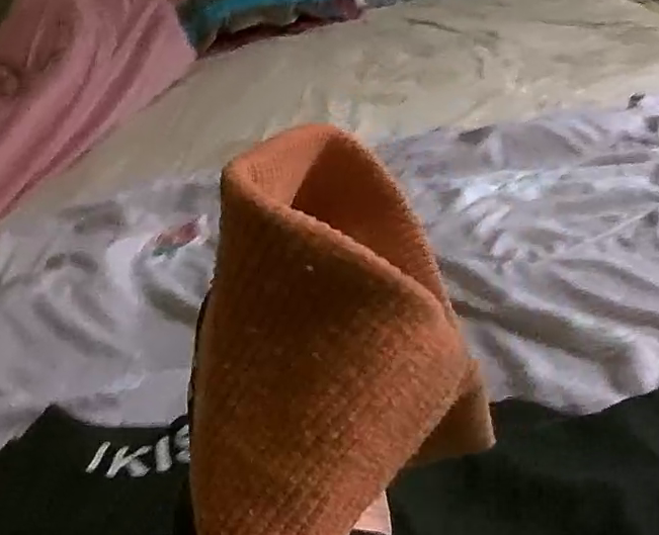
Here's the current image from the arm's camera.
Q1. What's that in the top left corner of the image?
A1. It's a piece of pink fabric.

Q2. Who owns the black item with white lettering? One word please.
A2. Unknown

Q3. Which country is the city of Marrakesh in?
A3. Morocco

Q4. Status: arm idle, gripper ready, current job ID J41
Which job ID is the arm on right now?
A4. The current job ID is J41.

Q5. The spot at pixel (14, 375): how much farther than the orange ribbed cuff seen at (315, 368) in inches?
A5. 12.7 in.

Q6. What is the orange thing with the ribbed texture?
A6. It's a piece of ribbed knit fabric, folded over at the top.

